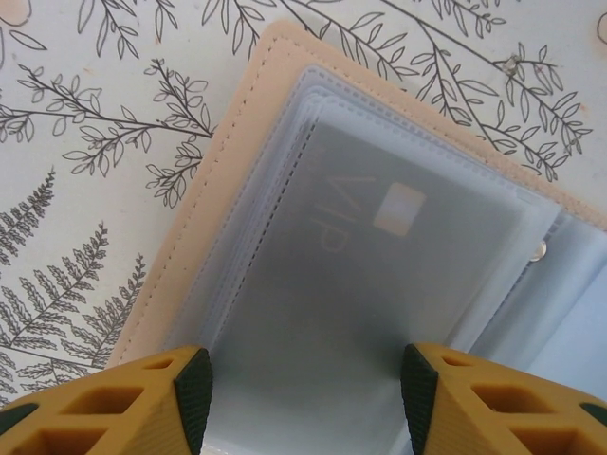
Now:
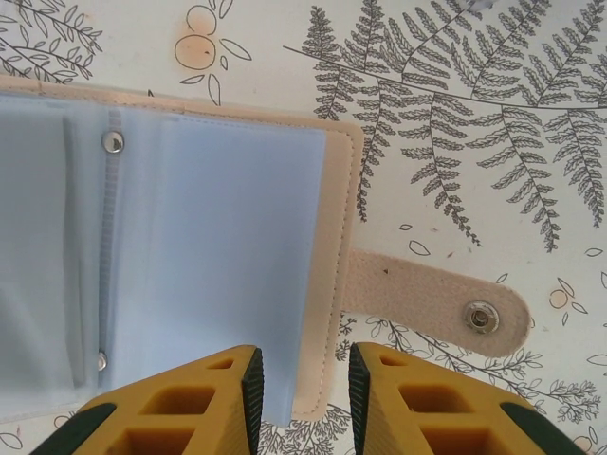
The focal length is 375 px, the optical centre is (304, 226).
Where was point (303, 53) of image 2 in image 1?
out of view
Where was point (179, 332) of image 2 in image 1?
out of view
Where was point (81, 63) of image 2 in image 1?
[550, 161]
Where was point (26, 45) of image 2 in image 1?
[496, 126]
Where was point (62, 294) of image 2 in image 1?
hidden
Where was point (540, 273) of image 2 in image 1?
out of view
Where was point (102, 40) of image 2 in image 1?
[588, 140]
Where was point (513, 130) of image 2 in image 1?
out of view
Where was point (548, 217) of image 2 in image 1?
out of view
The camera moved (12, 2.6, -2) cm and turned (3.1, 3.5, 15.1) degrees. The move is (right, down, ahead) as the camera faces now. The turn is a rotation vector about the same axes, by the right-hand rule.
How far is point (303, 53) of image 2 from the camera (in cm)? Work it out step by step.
Same point in image 1: out of view, so can't triangulate
Depth by eye ≈ 12.2 cm
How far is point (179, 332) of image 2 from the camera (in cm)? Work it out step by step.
Same point in image 1: out of view, so can't triangulate
Depth by eye ≈ 12.1 cm
